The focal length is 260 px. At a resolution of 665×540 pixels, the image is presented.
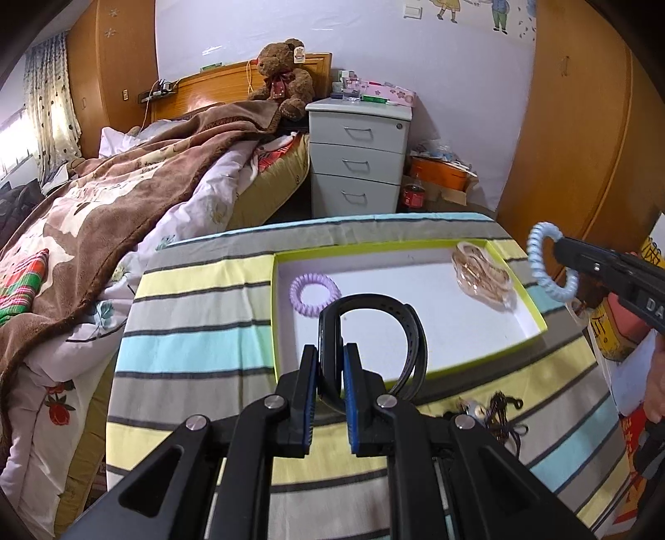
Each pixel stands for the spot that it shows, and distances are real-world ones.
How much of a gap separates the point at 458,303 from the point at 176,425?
0.310 meters

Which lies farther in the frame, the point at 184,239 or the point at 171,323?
the point at 184,239

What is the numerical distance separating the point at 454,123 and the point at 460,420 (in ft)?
4.813

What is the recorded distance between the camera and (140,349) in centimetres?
21.4

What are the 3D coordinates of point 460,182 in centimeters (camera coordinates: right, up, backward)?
(64.7, 50.9, -106.0)

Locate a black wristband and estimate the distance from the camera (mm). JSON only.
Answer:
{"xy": [410, 327], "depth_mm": 124}

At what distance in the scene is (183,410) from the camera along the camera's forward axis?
179 millimetres

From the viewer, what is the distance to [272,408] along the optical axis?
7.0cm

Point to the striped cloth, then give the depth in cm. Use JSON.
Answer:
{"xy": [195, 349], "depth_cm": 22.2}

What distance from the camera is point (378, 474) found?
0.153 metres

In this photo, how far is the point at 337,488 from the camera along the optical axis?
0.146m

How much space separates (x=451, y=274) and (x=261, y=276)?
23.2cm

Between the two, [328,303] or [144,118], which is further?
[144,118]

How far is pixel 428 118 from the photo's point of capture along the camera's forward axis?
1.063 m

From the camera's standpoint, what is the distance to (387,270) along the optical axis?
295mm

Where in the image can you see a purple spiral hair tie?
[314, 293]

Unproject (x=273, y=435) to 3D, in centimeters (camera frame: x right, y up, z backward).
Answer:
(-1.6, -4.3, -6.3)

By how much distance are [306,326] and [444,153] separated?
127.5 cm

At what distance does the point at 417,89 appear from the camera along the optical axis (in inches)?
38.26

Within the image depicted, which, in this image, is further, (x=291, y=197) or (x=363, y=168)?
(x=291, y=197)

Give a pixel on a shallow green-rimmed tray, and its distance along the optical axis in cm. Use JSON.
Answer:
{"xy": [523, 295], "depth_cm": 23.8}

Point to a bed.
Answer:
(104, 207)

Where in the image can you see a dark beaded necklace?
(501, 415)
